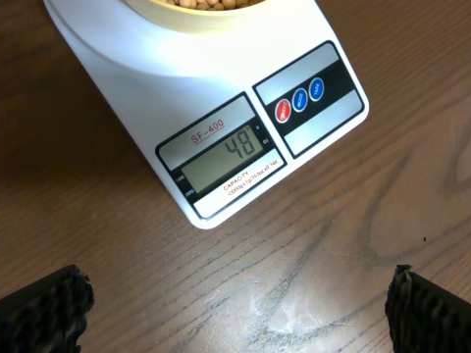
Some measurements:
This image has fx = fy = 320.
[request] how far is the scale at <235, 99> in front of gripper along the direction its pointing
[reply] 127 mm
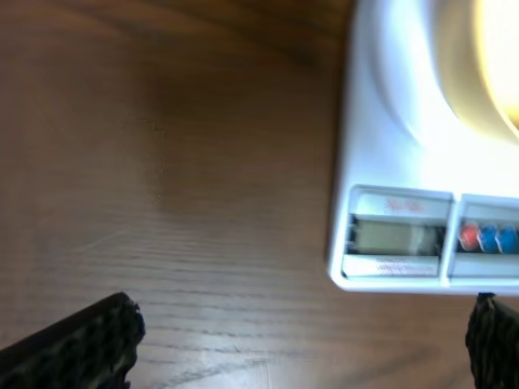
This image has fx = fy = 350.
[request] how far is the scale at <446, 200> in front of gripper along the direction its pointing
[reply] 121 mm
